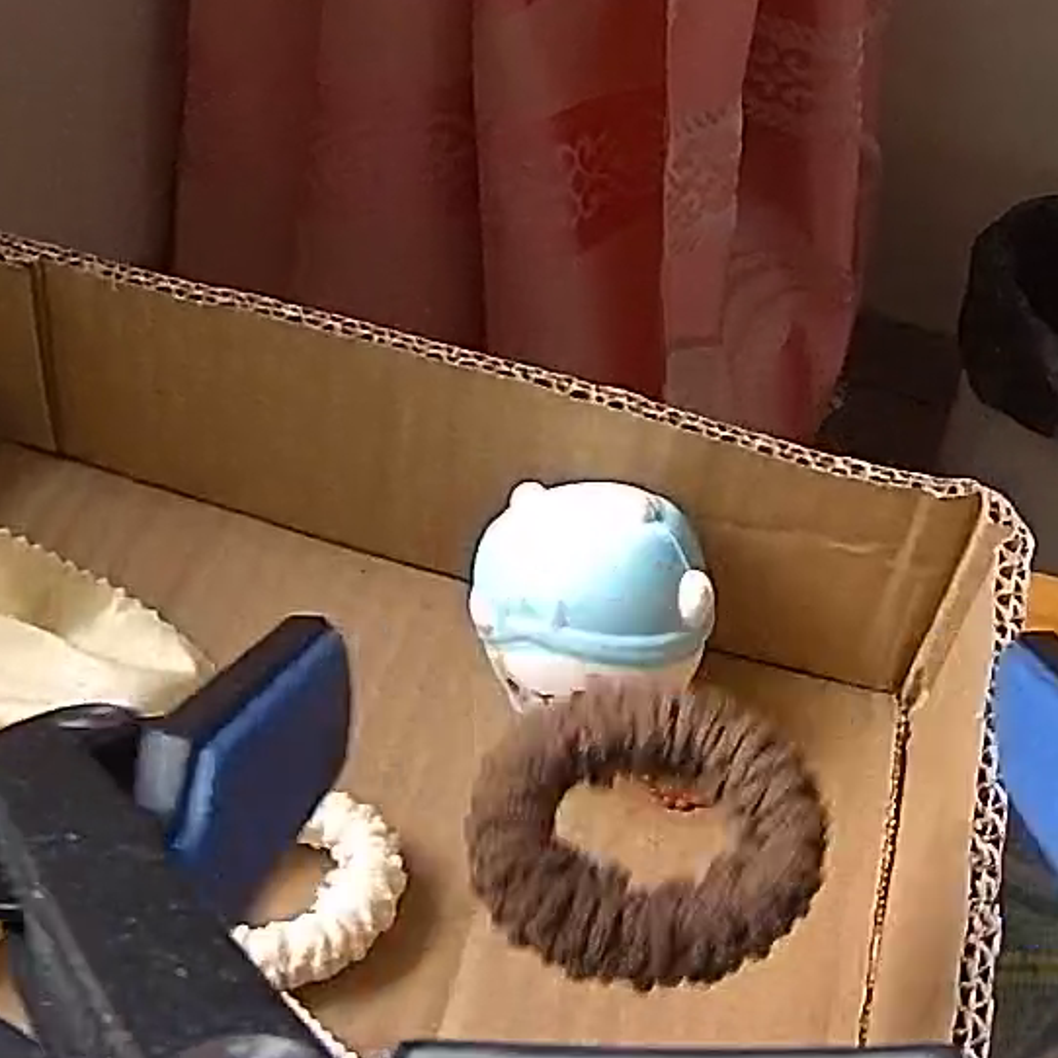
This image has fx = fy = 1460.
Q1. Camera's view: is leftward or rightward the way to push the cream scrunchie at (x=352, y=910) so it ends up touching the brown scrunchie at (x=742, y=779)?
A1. rightward

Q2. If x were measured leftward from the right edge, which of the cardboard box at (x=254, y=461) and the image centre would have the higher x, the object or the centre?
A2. the object

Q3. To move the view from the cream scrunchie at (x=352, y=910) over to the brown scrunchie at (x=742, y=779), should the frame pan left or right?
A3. right

